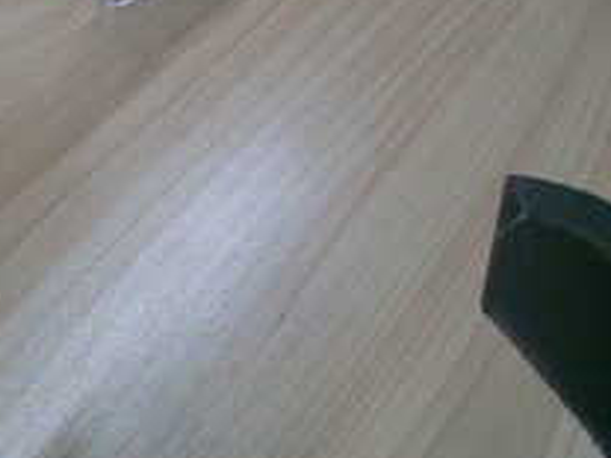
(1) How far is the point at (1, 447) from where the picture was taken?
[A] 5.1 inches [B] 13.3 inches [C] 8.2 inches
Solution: [A] 5.1 inches
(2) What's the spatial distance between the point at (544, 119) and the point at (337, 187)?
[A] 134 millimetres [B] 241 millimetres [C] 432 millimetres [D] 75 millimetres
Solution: [D] 75 millimetres
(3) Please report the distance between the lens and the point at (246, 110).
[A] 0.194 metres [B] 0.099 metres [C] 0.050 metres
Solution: [A] 0.194 metres
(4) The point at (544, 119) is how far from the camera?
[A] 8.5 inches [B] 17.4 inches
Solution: [A] 8.5 inches
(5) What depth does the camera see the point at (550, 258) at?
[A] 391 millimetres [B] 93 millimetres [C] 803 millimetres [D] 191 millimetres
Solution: [B] 93 millimetres
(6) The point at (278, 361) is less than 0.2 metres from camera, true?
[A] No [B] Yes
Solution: [B] Yes
